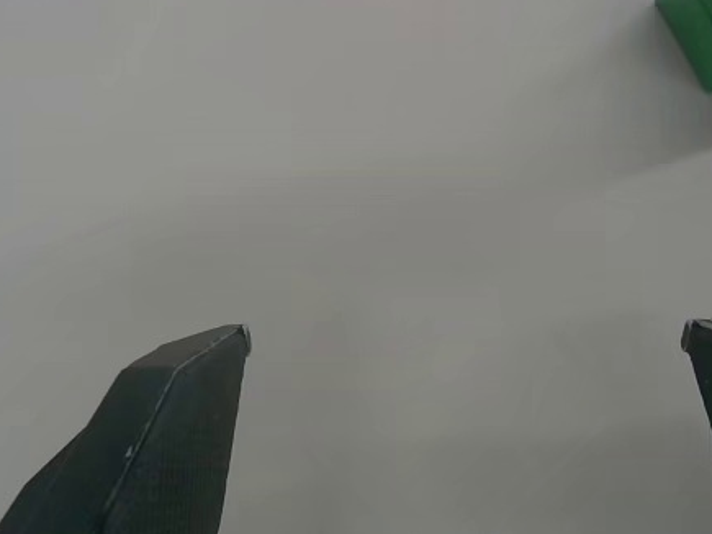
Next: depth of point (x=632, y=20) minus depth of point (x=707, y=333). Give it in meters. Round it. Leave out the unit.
0.07
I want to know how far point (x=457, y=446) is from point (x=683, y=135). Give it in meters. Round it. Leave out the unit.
0.08
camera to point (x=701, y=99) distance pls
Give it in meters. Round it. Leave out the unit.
0.14
